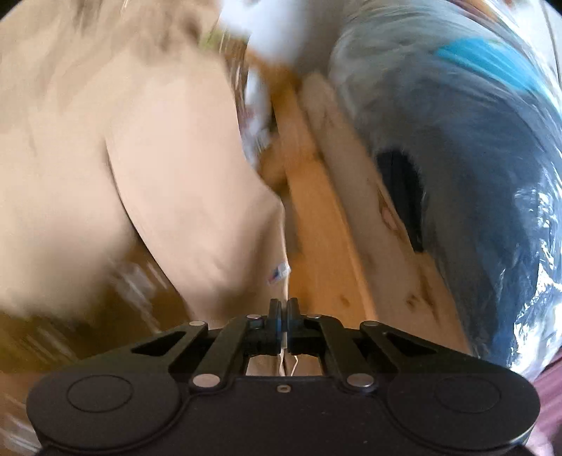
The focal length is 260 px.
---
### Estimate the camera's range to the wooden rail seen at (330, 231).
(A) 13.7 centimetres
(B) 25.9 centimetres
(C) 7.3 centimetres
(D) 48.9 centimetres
(B) 25.9 centimetres

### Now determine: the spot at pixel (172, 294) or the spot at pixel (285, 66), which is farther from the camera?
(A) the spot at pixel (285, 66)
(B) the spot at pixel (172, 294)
(A) the spot at pixel (285, 66)

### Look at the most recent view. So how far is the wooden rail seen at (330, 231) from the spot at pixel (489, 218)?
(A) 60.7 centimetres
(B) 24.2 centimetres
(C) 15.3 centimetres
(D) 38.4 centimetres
(C) 15.3 centimetres

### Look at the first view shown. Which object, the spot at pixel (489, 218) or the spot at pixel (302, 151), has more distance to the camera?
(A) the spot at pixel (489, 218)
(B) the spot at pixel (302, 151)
(B) the spot at pixel (302, 151)

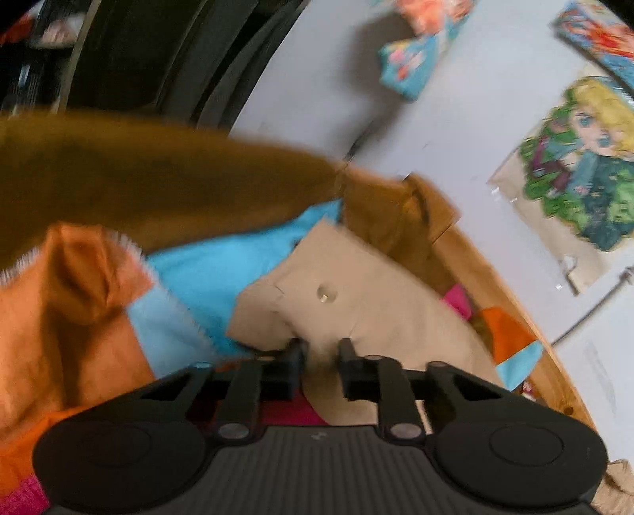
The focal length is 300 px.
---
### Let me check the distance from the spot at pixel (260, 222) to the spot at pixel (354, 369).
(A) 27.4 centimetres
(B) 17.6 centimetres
(B) 17.6 centimetres

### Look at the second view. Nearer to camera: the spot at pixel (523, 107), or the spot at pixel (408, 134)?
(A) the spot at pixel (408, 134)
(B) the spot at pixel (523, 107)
(B) the spot at pixel (523, 107)

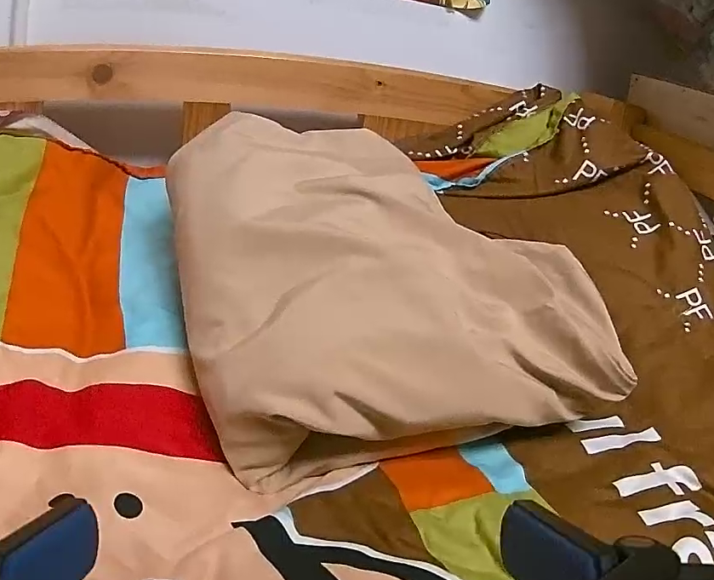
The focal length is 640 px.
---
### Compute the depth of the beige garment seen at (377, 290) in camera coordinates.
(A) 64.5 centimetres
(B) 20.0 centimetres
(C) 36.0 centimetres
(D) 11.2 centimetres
(C) 36.0 centimetres

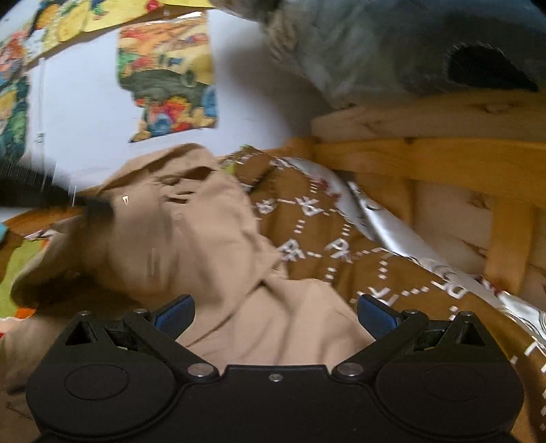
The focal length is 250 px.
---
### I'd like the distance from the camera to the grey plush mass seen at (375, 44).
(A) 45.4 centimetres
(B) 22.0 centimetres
(B) 22.0 centimetres

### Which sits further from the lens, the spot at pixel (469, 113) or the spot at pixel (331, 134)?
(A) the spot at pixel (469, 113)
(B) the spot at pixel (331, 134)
(B) the spot at pixel (331, 134)

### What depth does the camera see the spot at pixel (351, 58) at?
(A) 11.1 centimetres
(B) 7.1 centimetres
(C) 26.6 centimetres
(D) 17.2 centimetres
(C) 26.6 centimetres

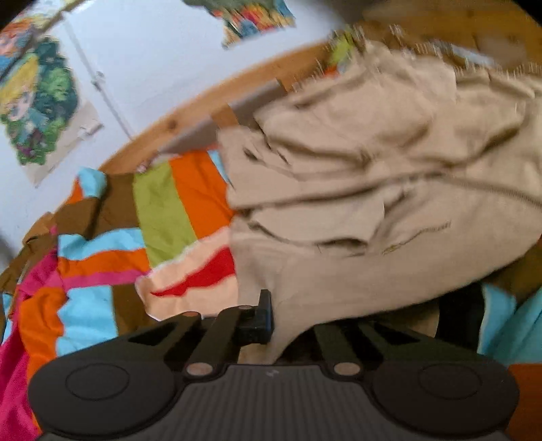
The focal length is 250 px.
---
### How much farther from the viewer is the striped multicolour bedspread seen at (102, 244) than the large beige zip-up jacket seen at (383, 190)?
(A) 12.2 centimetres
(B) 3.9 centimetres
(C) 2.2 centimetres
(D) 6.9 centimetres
(B) 3.9 centimetres

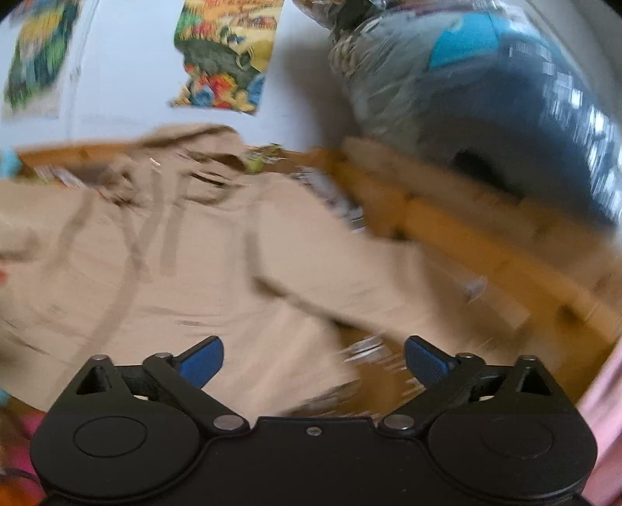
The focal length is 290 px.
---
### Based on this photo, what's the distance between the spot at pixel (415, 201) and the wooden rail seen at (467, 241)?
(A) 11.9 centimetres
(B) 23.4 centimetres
(A) 11.9 centimetres

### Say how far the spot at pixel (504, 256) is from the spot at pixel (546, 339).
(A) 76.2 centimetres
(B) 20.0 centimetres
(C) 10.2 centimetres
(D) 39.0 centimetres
(C) 10.2 centimetres

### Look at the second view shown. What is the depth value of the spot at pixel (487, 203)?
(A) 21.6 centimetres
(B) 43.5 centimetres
(B) 43.5 centimetres

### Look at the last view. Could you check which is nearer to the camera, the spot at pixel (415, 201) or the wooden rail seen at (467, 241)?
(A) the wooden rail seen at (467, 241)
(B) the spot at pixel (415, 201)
(A) the wooden rail seen at (467, 241)

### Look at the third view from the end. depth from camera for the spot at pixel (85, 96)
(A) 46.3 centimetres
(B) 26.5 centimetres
(A) 46.3 centimetres

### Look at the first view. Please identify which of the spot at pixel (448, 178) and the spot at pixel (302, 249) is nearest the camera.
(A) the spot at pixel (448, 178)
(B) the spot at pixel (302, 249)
(A) the spot at pixel (448, 178)

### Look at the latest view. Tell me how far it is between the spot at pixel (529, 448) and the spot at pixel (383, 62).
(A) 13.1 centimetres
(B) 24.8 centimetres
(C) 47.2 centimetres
(C) 47.2 centimetres

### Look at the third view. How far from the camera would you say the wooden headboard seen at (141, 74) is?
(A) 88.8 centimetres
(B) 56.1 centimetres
(B) 56.1 centimetres

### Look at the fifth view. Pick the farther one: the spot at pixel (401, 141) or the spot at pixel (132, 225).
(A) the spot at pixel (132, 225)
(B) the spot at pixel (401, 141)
(A) the spot at pixel (132, 225)

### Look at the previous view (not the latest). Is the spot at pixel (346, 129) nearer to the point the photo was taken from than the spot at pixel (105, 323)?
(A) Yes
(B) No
(B) No

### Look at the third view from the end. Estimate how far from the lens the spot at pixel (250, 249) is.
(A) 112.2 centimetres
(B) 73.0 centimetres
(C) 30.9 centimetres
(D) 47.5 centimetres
(C) 30.9 centimetres

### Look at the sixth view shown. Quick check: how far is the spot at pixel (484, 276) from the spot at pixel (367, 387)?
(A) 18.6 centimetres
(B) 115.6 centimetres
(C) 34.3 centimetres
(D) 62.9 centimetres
(A) 18.6 centimetres

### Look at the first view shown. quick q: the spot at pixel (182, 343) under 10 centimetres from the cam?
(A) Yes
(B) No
(A) Yes

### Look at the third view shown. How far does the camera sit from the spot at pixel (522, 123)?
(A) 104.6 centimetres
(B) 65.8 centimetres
(B) 65.8 centimetres

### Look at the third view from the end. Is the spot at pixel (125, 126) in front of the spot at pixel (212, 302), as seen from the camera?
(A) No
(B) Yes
(A) No

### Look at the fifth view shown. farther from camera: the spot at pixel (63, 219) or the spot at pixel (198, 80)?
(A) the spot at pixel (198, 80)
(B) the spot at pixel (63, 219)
(A) the spot at pixel (198, 80)

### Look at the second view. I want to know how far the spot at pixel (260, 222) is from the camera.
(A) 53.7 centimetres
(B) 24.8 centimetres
(B) 24.8 centimetres

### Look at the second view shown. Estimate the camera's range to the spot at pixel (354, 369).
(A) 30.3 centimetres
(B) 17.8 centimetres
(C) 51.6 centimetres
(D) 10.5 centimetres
(D) 10.5 centimetres

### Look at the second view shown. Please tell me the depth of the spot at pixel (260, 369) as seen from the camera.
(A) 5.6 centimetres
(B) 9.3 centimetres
(B) 9.3 centimetres

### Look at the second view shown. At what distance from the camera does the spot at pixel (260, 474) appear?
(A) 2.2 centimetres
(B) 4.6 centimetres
(B) 4.6 centimetres

